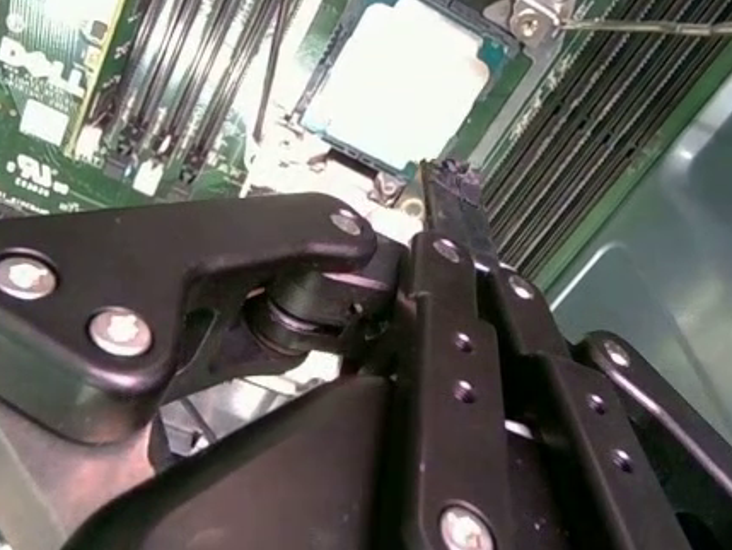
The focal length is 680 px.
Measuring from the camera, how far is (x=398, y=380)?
0.090 meters

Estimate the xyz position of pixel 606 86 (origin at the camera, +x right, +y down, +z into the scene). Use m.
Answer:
(0.076, -0.060, 0.209)

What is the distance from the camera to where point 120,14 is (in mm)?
169

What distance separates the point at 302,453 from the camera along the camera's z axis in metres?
0.074

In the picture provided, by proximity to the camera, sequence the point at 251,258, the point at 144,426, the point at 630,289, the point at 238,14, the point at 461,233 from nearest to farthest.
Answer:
1. the point at 144,426
2. the point at 251,258
3. the point at 461,233
4. the point at 238,14
5. the point at 630,289

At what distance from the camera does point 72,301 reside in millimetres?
72

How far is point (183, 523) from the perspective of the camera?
6.0 centimetres

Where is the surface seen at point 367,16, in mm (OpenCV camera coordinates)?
(1, -75, 192)

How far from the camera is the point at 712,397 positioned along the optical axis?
0.171 metres

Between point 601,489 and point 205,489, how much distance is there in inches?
1.77

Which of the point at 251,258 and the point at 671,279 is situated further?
the point at 671,279

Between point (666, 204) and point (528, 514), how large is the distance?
0.167m

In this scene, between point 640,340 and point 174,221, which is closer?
point 174,221

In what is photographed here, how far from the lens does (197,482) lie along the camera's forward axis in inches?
2.55

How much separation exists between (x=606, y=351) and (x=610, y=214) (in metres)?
0.132

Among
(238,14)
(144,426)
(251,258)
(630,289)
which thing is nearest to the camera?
(144,426)

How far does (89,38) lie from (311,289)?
14.2 cm

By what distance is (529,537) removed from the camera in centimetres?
7.8

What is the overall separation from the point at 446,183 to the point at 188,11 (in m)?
0.099

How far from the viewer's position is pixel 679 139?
22.1cm

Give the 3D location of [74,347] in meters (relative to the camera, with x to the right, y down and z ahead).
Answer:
(-0.029, 0.007, 0.067)

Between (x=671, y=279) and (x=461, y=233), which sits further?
(x=671, y=279)
